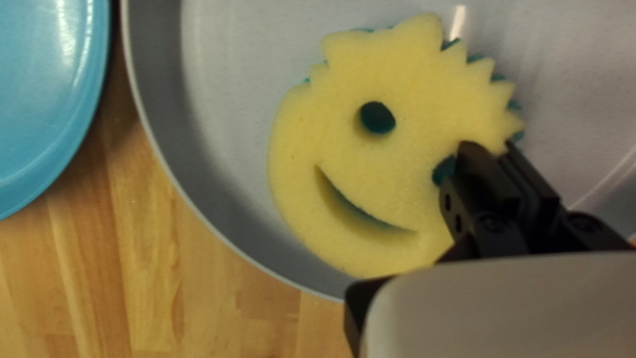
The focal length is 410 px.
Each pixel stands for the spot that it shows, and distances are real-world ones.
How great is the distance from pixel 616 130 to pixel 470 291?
16.8 cm

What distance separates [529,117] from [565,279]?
0.446ft

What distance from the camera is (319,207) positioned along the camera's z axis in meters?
0.167

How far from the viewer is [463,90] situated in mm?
144

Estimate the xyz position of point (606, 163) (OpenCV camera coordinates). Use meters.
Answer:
(0.138, -0.008, 0.198)

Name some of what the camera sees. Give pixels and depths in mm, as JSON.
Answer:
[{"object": "grey plate", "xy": [247, 72], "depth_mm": 185}, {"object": "sponge", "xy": [383, 196], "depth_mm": 161}]

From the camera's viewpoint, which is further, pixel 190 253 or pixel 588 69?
pixel 190 253

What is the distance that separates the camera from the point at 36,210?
8.77 inches

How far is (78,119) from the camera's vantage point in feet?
0.607

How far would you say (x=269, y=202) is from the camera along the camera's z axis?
21.3 centimetres

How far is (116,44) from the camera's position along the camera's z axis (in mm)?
184

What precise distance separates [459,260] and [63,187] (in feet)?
0.670

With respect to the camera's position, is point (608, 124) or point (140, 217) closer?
point (608, 124)

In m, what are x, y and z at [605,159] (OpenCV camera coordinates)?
(0.137, -0.009, 0.197)

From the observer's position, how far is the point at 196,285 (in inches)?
9.51

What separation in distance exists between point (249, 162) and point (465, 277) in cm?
14.3

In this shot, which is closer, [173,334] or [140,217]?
[140,217]

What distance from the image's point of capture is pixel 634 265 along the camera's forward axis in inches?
3.02
